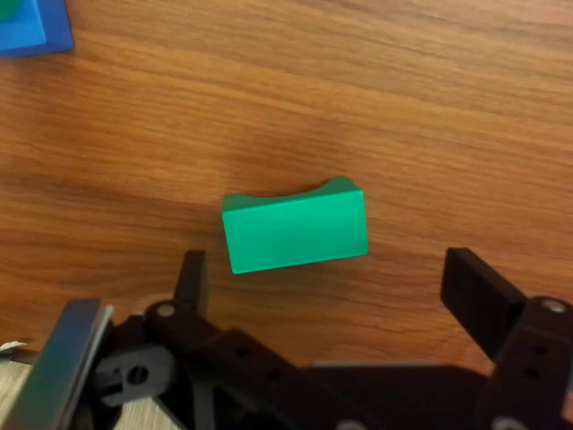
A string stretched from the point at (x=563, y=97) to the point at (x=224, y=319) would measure 0.194 metres.
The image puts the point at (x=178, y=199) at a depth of 0.210 metres.
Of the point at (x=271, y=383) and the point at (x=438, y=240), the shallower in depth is the point at (x=271, y=383).
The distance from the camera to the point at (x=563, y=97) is 0.210 metres.
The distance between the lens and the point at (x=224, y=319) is 0.229 metres.
